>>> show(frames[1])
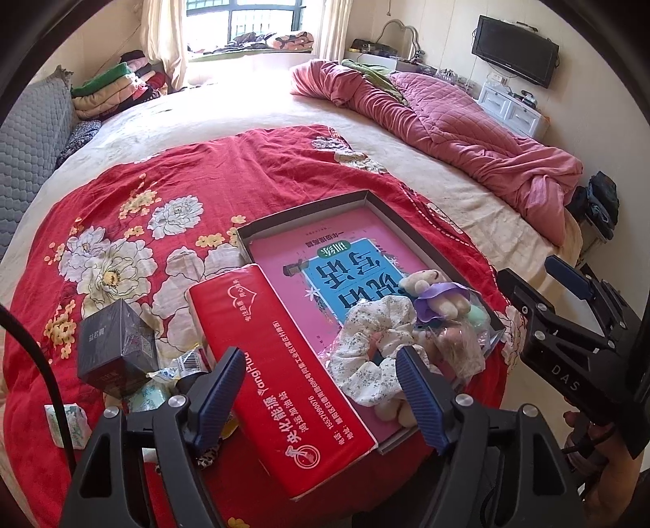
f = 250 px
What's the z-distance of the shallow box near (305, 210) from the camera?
roughly 35.0 cm
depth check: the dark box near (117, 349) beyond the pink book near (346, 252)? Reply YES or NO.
NO
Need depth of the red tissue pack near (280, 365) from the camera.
roughly 16.2 cm
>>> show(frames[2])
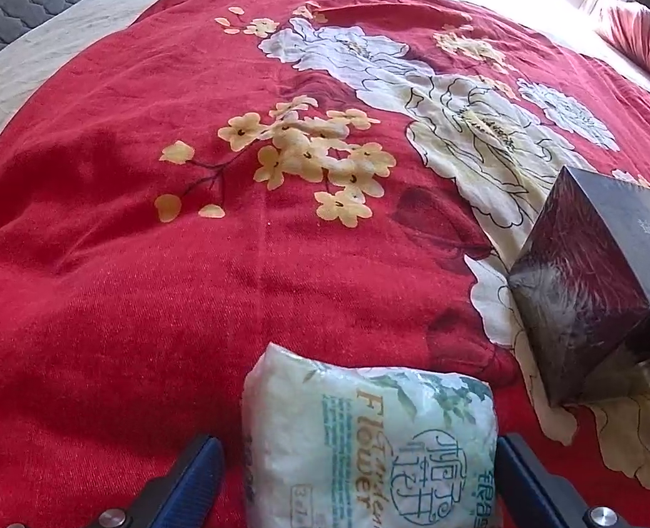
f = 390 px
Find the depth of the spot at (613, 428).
roughly 12.0 cm
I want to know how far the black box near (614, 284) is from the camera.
roughly 9.9 cm
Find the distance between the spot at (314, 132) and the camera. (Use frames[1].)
roughly 57.4 cm
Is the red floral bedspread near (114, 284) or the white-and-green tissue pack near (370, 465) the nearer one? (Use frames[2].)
the white-and-green tissue pack
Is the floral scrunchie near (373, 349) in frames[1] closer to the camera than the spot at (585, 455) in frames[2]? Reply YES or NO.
NO
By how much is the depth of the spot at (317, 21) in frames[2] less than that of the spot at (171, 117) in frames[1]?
37.6 cm
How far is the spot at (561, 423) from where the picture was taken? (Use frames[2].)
roughly 12.0 cm
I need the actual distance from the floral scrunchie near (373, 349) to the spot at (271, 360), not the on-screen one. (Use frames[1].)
roughly 9.9 cm
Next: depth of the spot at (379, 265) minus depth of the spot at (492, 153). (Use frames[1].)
roughly -22.0 cm
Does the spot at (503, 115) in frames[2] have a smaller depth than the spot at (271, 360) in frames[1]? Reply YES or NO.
NO
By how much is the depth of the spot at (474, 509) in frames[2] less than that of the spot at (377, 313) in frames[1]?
14.3 cm
